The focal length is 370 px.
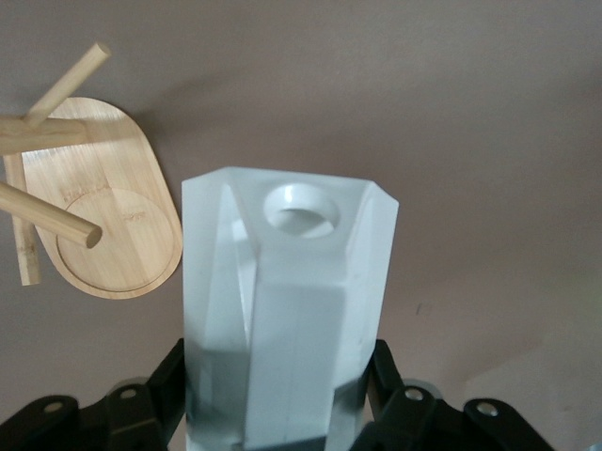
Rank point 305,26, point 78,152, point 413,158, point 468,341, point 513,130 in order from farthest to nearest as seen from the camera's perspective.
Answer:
point 468,341
point 513,130
point 413,158
point 305,26
point 78,152

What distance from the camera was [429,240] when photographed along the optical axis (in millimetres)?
527

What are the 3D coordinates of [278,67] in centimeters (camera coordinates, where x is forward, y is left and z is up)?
(40.9, 2.8, 18.3)

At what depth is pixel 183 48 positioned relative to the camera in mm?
378

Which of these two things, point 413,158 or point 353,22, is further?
point 413,158

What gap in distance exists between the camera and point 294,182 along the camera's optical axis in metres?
0.122

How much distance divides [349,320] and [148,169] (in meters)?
0.347

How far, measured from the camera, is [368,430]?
88 mm

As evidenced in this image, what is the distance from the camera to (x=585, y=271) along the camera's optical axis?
639 millimetres

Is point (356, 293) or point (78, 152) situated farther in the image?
point (78, 152)

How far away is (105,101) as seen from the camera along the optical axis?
0.370m

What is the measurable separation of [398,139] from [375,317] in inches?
14.96

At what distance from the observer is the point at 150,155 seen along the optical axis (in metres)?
0.387

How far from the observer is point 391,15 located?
430mm

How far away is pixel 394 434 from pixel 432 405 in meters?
0.026

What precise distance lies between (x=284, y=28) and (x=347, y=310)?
386 mm

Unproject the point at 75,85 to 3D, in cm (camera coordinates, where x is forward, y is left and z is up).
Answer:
(22.8, 14.4, 9.1)
